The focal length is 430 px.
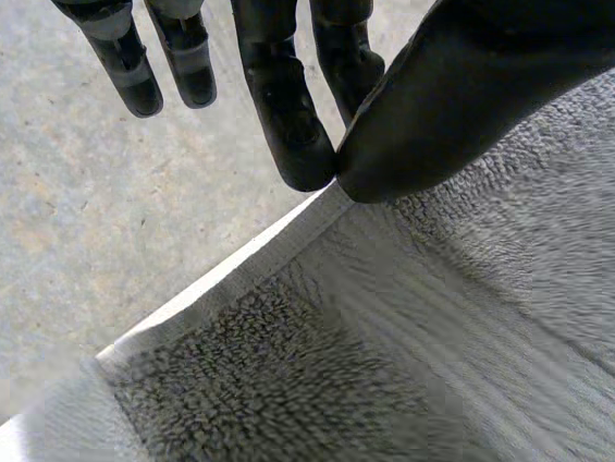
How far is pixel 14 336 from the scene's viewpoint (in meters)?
0.479

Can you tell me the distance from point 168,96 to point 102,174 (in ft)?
0.400

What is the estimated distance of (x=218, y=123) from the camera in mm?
556

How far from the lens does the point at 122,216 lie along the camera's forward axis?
1.691ft

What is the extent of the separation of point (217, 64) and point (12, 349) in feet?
1.333

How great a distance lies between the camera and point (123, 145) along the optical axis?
0.509 meters

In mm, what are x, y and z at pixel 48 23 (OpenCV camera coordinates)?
(-278, -223, 464)

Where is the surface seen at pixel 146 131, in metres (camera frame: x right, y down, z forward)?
(-0.193, -0.120, 0.518)

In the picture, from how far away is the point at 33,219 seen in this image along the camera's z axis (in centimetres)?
47.6

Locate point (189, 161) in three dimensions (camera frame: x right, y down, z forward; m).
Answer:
(-0.148, -0.088, 0.545)

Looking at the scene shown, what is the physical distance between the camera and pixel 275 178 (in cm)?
59.9

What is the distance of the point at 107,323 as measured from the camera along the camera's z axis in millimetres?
518

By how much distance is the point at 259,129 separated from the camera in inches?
22.88

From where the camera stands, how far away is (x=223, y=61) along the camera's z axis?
0.550m

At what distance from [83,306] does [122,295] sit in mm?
43

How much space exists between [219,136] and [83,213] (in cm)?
18.5

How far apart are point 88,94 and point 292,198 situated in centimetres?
28.0

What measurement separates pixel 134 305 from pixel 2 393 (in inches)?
6.22
